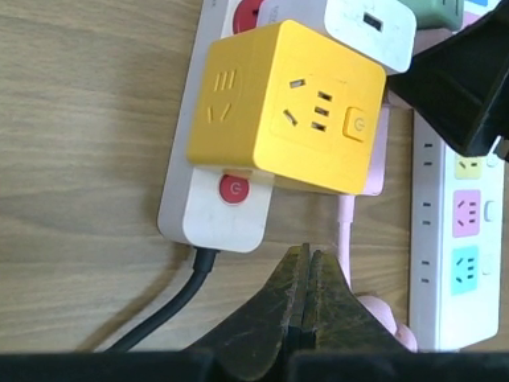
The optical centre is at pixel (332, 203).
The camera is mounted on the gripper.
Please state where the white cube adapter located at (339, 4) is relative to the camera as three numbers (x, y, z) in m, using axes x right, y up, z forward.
0.003, 0.082, 0.214
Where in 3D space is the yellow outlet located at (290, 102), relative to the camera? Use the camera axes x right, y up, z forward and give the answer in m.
-0.016, 0.038, 0.198
